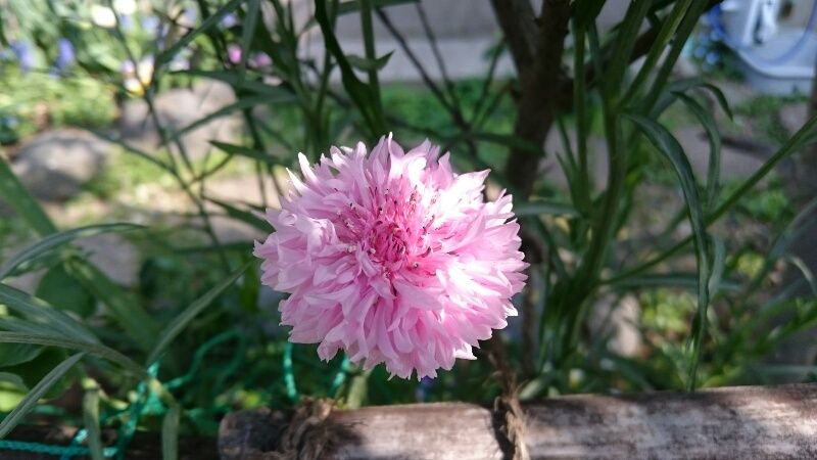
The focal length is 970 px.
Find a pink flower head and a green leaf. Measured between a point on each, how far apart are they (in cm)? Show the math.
Pink flower head: at (393, 259), depth ≈ 18.2 cm
Green leaf: at (695, 221), depth ≈ 19.9 cm
Offset across the image ≈ 6.2 cm
Depth offset = 19.9 − 18.2 = 1.7 cm
Total distance = √(offset across the image² + depth offset²) = √(6.2² + 1.7²) = 6.4 cm
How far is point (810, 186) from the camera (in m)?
0.293
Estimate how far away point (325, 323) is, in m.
0.178
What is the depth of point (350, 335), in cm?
17.6
